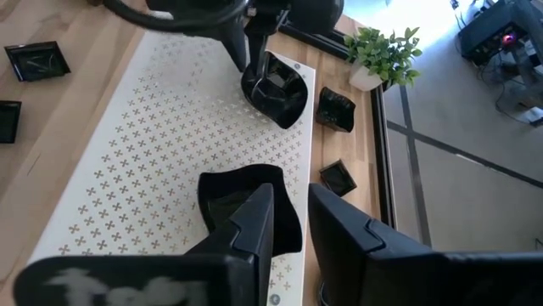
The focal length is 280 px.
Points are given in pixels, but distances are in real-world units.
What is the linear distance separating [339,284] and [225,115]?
0.267 meters

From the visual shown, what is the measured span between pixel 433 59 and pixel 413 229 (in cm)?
194.3

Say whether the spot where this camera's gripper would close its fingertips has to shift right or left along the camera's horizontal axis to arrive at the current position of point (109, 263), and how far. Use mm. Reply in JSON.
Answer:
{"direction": "left", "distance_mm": 31}

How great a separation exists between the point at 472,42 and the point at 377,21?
4.031 feet

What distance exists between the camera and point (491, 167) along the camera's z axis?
236.8 centimetres

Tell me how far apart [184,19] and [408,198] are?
6.362ft

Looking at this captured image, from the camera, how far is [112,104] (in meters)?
0.274

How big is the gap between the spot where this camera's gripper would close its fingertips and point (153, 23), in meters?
0.165

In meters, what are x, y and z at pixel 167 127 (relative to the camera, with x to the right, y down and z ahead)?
(-0.107, -0.024, 0.287)

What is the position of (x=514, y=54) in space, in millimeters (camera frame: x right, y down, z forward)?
(2599, -1023, 2910)

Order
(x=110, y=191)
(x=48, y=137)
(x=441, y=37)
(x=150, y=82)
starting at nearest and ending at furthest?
1. (x=110, y=191)
2. (x=150, y=82)
3. (x=48, y=137)
4. (x=441, y=37)

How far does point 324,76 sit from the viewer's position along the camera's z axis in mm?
656

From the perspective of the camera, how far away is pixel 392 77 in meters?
0.594

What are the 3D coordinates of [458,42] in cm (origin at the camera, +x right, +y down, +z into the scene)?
(221.1, -127.9, 321.0)

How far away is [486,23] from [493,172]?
1708 mm

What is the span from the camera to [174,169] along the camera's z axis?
272mm

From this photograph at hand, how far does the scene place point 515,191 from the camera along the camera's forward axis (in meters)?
2.344

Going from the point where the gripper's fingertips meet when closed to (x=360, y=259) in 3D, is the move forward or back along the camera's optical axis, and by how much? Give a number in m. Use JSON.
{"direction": "back", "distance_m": 0.047}

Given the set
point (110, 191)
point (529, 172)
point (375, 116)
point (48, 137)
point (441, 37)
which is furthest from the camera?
point (441, 37)

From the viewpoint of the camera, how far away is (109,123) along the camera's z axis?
0.265 m

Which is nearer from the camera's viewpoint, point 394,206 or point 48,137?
point 48,137

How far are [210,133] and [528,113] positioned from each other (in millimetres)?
4046

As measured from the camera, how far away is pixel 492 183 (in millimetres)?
2272

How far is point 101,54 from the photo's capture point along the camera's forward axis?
456mm

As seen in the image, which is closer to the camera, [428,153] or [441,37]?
[428,153]

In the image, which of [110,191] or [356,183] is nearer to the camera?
[110,191]

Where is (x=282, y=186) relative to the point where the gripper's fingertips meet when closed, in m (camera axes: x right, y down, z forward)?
(0.002, 0.016, 0.165)
